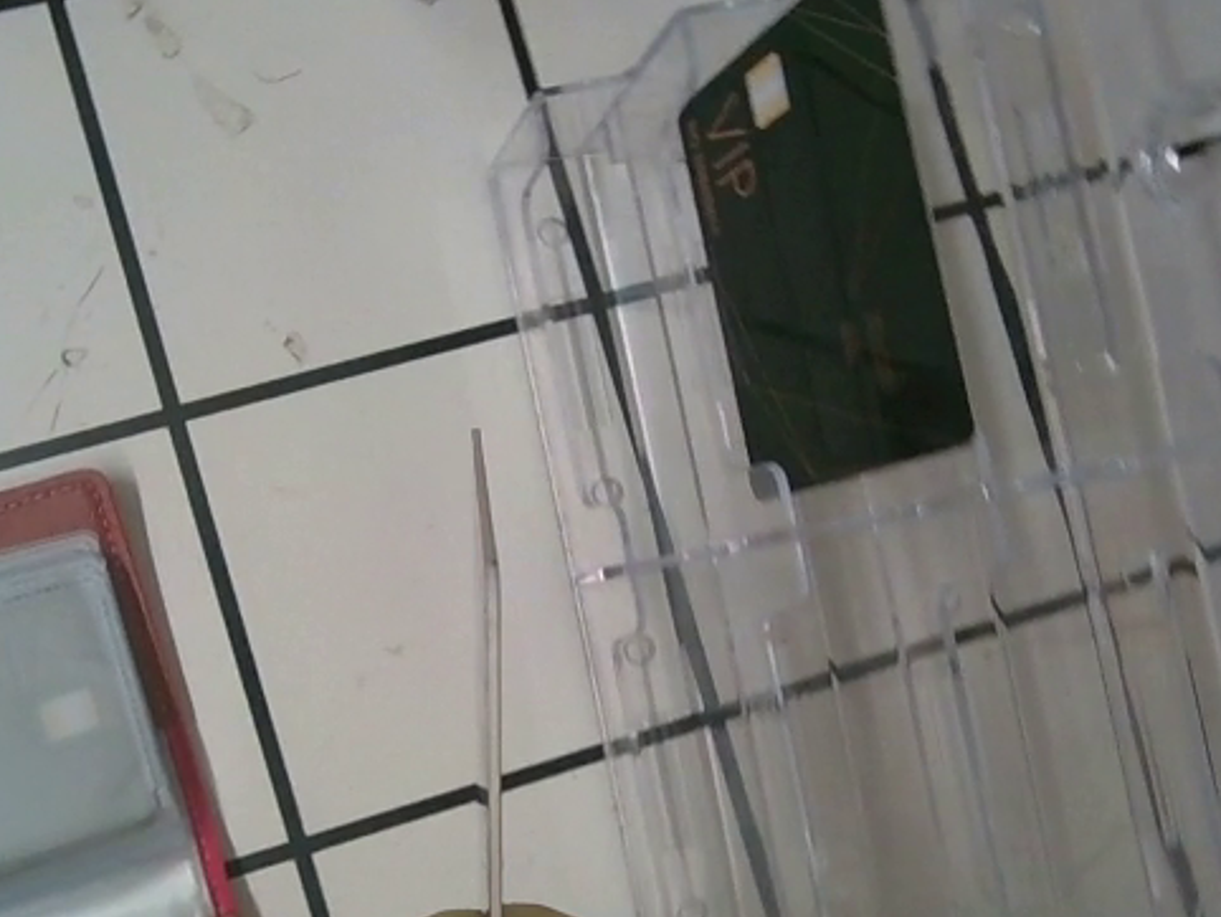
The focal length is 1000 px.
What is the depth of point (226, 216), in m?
0.225
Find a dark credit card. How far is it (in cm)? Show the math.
Pixel: (816, 229)
Edge pixels: (772, 29), (868, 470)
Size in pixels = √((868 - 772)² + (470 - 29)²) = 451 px
Real size ≈ 8.3 cm
Depth = focal length · real size / size in pixels = 1000 · 8.3 / 451 = 18.4 cm
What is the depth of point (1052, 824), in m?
0.240
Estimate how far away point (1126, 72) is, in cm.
25.0
